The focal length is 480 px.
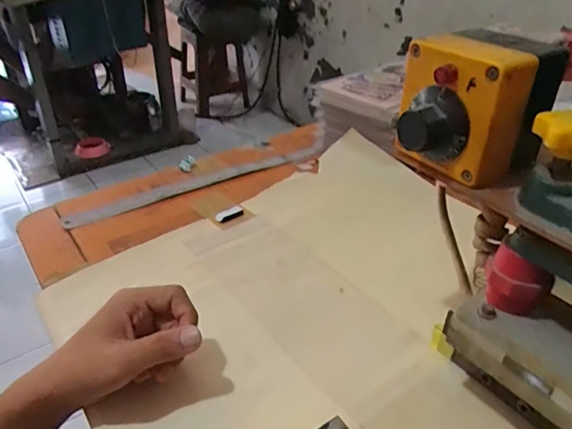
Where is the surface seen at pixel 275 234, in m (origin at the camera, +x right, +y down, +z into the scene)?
(-0.012, 0.023, 0.562)

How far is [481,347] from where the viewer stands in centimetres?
32.9

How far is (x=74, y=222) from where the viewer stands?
2.018ft

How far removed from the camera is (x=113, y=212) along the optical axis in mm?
609

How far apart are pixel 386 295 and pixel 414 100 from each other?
0.746 ft

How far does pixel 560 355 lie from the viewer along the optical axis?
0.298 meters

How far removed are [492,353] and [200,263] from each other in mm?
297

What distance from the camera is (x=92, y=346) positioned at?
348 millimetres

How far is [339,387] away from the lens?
0.383 meters

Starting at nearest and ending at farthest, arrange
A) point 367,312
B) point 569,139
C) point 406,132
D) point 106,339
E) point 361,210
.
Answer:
point 569,139 → point 406,132 → point 106,339 → point 367,312 → point 361,210

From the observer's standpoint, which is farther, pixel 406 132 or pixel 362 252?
pixel 362 252

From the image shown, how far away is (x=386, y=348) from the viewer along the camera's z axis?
0.423 metres

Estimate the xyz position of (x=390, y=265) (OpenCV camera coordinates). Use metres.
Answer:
(0.112, 0.054, 0.522)

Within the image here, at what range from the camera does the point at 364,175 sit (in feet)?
2.180

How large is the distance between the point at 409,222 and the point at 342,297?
155 mm

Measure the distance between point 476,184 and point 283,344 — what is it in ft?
0.695

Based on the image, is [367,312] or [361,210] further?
[361,210]

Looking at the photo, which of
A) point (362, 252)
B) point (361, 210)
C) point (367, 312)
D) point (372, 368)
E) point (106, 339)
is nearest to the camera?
point (106, 339)

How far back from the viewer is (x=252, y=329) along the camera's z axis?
0.438 m

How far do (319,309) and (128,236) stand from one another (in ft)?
0.875

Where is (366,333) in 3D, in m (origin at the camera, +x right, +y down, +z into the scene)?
(0.072, 0.107, 0.437)

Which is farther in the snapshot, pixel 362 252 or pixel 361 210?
pixel 361 210

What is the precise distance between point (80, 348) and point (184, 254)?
7.27 inches
